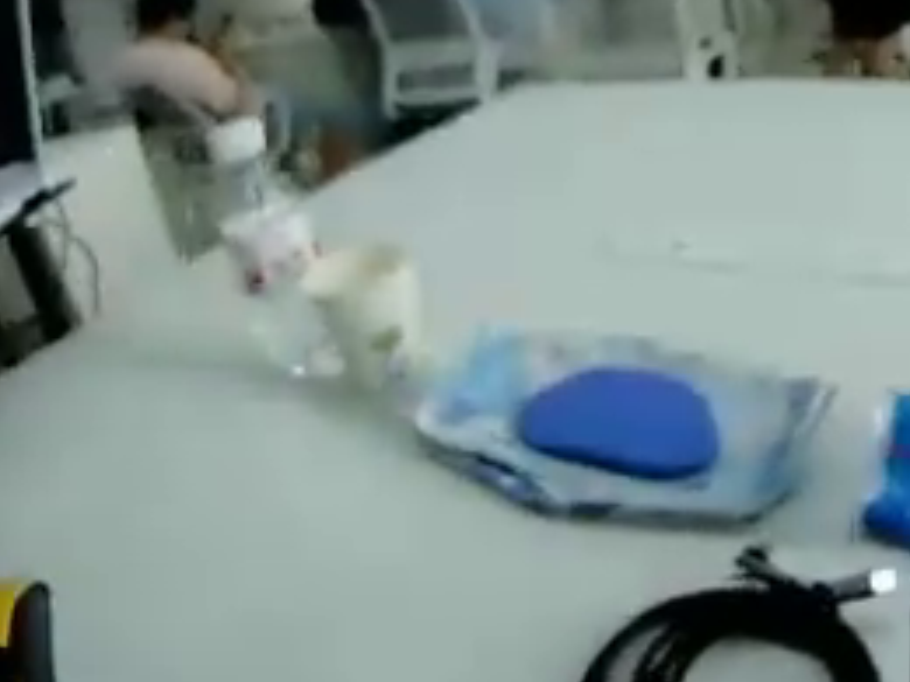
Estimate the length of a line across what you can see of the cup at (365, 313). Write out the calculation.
True size ~ 6.4 cm
Endpoints: (325, 334), (419, 287)
Size in pixels = sqrt((419 - 325)**2 + (334 - 287)**2) = 105 px
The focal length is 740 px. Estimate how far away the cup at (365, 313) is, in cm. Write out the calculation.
Depth = focal length * true size / size in pixels = 740 * 6.4 / 105 = 45.1 cm
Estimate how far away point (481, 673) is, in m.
0.260
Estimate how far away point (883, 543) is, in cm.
26.7
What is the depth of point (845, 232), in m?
0.537
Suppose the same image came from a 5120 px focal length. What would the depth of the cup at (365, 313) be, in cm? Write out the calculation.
Depth = focal length * true size / size in pixels = 5120 * 6.4 / 105 = 312.1 cm
